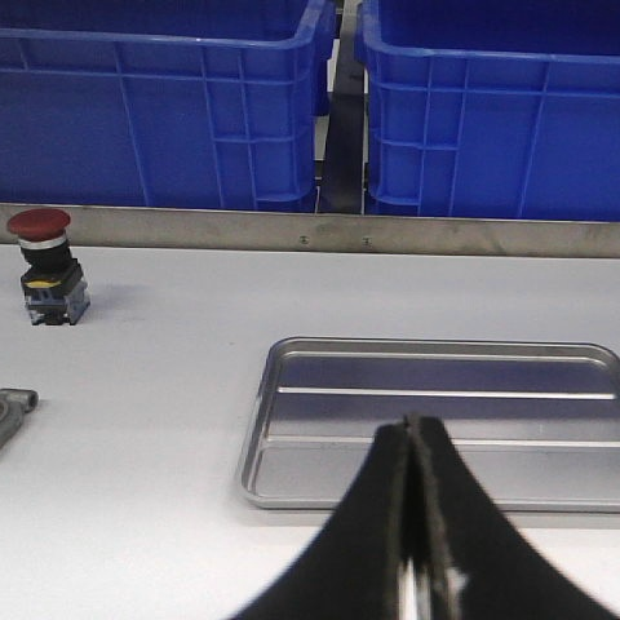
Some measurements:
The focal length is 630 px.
The tray at <550, 425> sits 38.8 centimetres from the camera.
Measured sideways from the fingers, the position of the tray at <550, 425> is 8.7 centimetres right.
